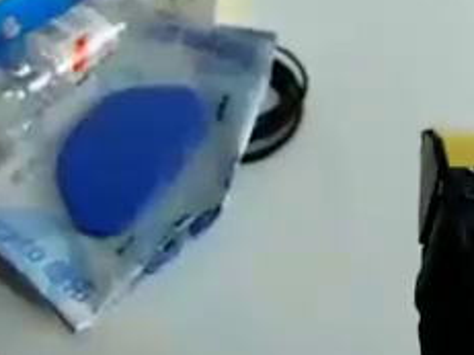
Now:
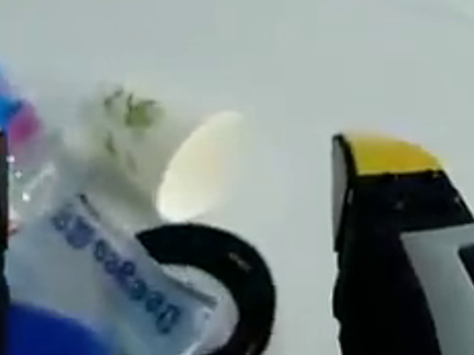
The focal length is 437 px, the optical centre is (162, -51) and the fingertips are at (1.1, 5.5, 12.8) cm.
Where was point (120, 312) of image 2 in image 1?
[212, 71]
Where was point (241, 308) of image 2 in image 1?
[279, 92]
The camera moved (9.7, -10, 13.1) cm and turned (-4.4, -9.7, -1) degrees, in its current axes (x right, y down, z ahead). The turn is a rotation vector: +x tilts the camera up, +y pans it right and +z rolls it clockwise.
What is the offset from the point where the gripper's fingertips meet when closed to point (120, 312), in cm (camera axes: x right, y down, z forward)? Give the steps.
In image 1: (212, 71)
Lens distortion: too large to triangulate
Depth ~ 14.3 cm
Right of the camera ~ -1.9 cm
Down from the camera ~ 16.2 cm
From the fingertips = (right, down, depth) - fingertips = (-1.9, 16.2, 14.3) - (1.1, 5.5, 12.8) = (-3.0, 10.7, 1.5) cm
Is that point where the fingertips would close? no
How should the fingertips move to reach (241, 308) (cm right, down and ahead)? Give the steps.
In image 1: (279, 92)
Lens distortion: too large to triangulate
Depth ~ 16.5 cm
Right of the camera ~ 4.0 cm
Down from the camera ~ 18.5 cm
From the fingertips = (right, down, depth) - fingertips = (4.0, 18.5, 16.5) - (1.1, 5.5, 12.8) = (2.9, 13.0, 3.7) cm
Is that point where the fingertips would close? no
